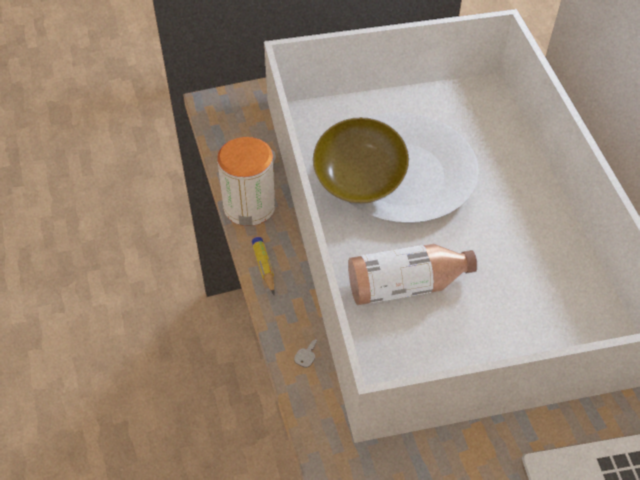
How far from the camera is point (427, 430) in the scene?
96.8cm

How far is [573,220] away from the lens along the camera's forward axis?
3.828 ft

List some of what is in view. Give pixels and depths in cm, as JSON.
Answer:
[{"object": "key", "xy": [305, 356], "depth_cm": 102.5}, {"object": "can", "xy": [247, 180], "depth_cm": 108.1}]

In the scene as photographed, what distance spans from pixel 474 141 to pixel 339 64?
24.2cm

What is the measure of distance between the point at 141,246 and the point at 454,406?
53.71 inches

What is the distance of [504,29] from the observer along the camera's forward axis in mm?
1295

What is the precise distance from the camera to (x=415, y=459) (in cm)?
94.5

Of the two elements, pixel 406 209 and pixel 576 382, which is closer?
pixel 576 382

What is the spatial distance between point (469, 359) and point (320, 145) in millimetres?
370

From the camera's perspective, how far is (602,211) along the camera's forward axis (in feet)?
3.580

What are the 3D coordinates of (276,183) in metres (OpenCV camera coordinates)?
(-0.064, -0.084, 1.211)

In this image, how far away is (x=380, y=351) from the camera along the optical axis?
103.1cm

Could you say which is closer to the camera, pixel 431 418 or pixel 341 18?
pixel 431 418

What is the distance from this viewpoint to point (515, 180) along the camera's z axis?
121.4 cm

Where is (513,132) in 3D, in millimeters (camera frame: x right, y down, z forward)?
(302, -168, 1277)

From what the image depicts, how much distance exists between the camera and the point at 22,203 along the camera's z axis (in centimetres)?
222.9

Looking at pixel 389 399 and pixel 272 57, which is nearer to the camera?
pixel 389 399

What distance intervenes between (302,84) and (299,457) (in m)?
0.609
